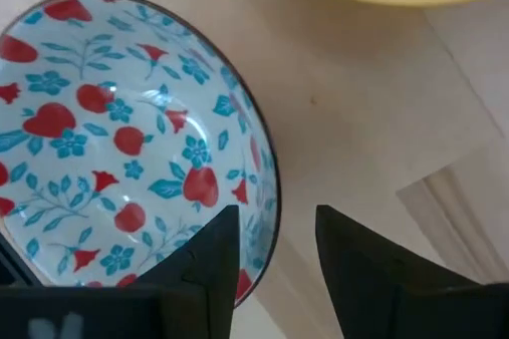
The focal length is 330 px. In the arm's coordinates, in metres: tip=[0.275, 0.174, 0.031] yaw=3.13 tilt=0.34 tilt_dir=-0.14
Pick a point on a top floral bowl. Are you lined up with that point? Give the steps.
Top floral bowl: at (122, 139)
Going straight down, the gripper lands at: (277, 216)
Error right in the picture ≈ -0.083 m
Error up in the picture ≈ 0.013 m
Picture right, in the arm's axes = (cos(yaw), sin(yaw)) = (cos(3.13), sin(3.13)) = (-1.000, 0.012)
Picture up, in the arm's axes = (-sin(yaw), cos(yaw)) = (-0.012, -1.000)
Move = error right * picture right + error up * picture up = -0.083 * (-1.000, 0.012) + 0.013 * (-0.012, -1.000) = (0.083, -0.014) m
New position = tip + move = (0.275, 0.174) + (0.083, -0.014) = (0.358, 0.160) m
Length of the move = sqrt(0.083^2 + (-0.014)^2) = 0.084 m
Lined up (within 0.02 m)? 0.084 >= 0.02, so no
